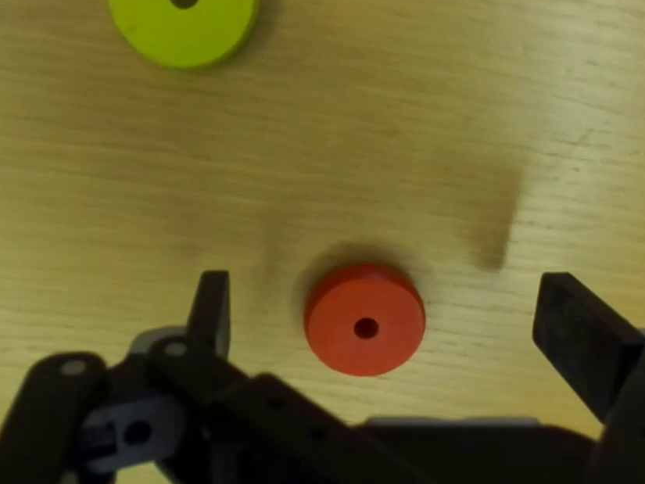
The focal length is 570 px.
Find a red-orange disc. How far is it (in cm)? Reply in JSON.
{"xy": [366, 308], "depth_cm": 17.3}
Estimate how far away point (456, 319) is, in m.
0.186
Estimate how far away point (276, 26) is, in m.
0.152
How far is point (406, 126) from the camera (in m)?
0.162
